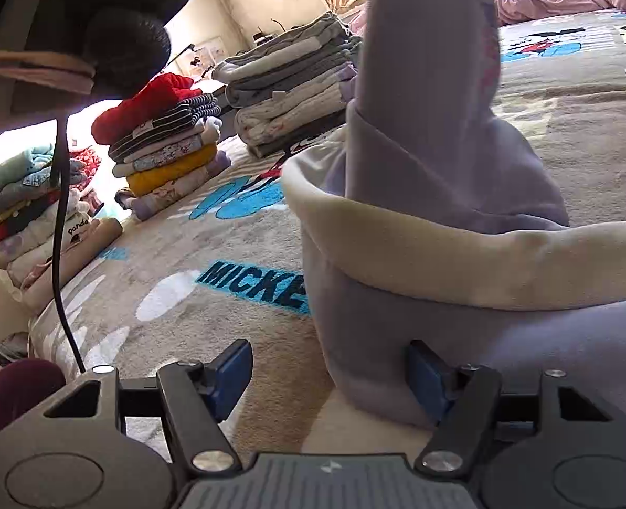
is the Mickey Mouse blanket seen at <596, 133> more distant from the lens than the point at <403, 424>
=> Yes.
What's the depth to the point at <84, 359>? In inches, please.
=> Roughly 13 inches.
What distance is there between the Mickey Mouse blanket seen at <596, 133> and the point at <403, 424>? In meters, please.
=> Roughly 0.27 meters.
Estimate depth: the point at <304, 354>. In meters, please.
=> Roughly 0.20 meters.
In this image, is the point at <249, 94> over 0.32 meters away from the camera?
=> Yes.
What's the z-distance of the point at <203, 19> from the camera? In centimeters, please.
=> Roughly 206 centimeters.
